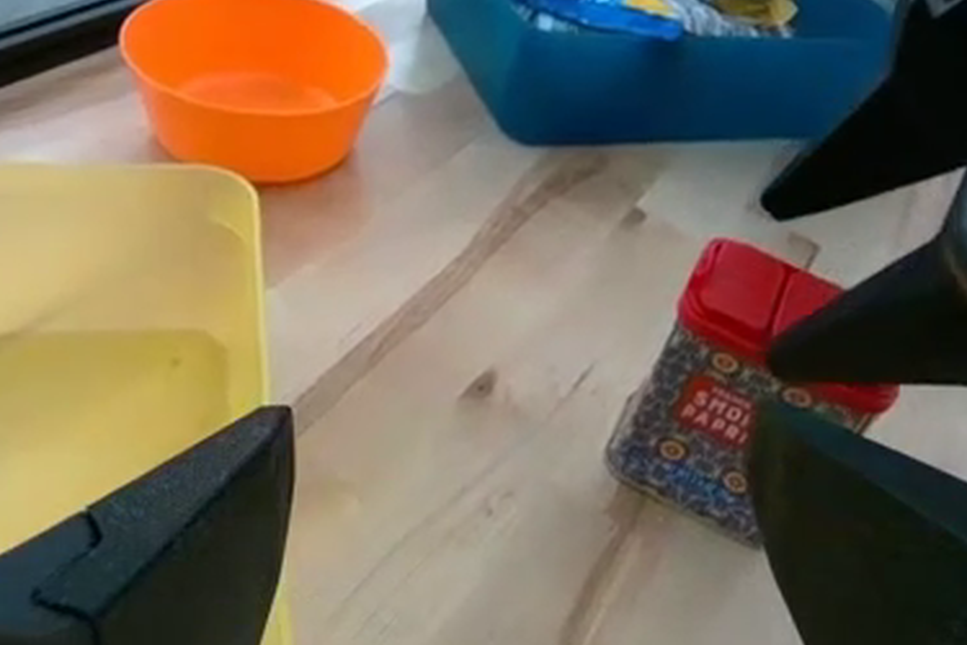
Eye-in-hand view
**A crop window starts centred on the image; to move it farther from the spice jar @ (728, 411), should it slide right or left?**
left

**Would the part of the blue bin @ (651, 65) survive a crop that discards the right half of the image?**
no

